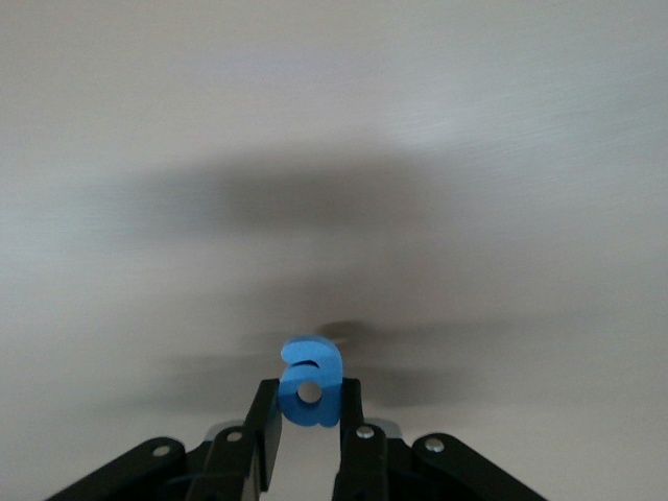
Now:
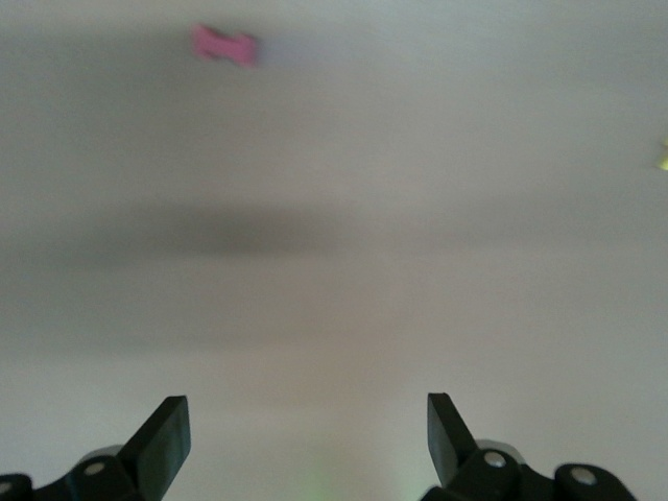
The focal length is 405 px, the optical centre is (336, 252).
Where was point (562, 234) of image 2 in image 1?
out of view
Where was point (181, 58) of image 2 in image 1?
out of view
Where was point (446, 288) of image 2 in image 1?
out of view
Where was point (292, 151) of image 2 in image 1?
out of view
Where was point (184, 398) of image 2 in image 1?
on the gripper
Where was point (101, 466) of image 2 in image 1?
on the gripper
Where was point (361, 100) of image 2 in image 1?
out of view
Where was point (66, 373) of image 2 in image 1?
out of view
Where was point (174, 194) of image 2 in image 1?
out of view
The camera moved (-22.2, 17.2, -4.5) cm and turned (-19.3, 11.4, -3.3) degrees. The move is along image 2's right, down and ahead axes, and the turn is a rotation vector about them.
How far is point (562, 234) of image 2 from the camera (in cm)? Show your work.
In image 1: out of view, so can't triangulate
Depth ≈ 29.8 cm
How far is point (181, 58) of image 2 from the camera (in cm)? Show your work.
In image 1: out of view, so can't triangulate
Depth ≈ 22.4 cm
